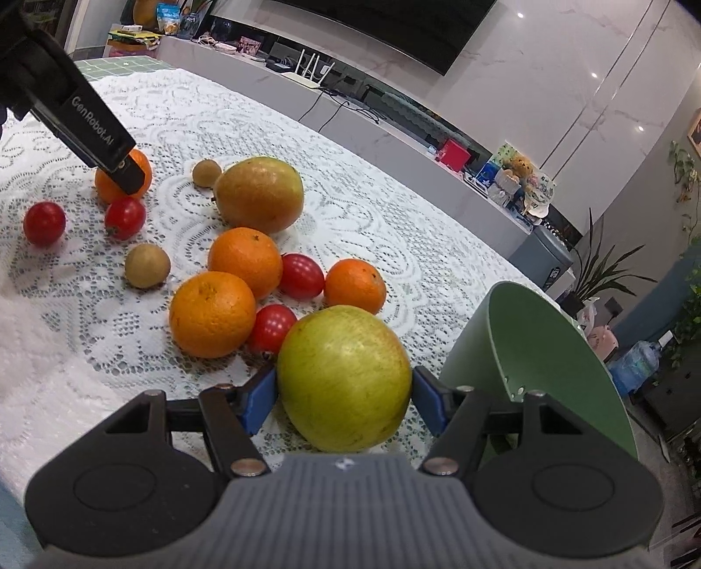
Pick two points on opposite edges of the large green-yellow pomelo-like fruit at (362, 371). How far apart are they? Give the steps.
Real size: about 5.5 cm
Endpoints: (281, 403), (407, 355)
Apparent size = sqrt((407 - 281)^2 + (403 - 355)^2) = 135 px
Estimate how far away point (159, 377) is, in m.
0.14
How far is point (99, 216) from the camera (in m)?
0.18
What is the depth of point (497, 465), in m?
0.05
